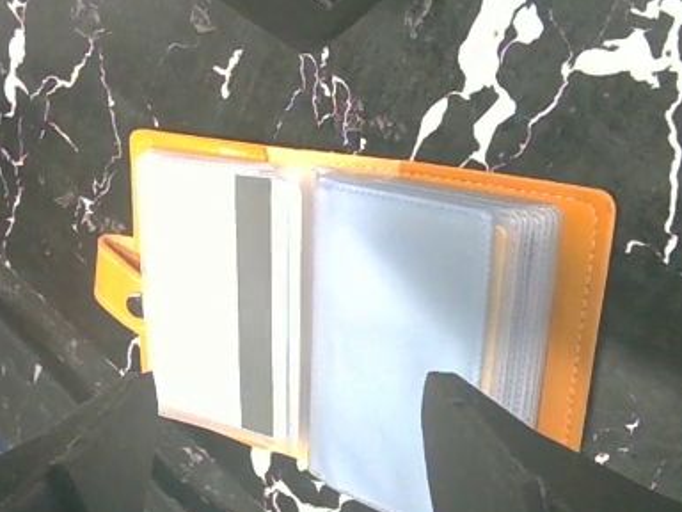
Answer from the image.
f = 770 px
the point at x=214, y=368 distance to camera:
25.3 centimetres
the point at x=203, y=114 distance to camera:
24.5 centimetres
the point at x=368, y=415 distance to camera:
21.7 centimetres
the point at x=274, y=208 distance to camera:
22.7 centimetres
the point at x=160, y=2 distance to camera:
24.3 centimetres
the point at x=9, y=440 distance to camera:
36.0 centimetres
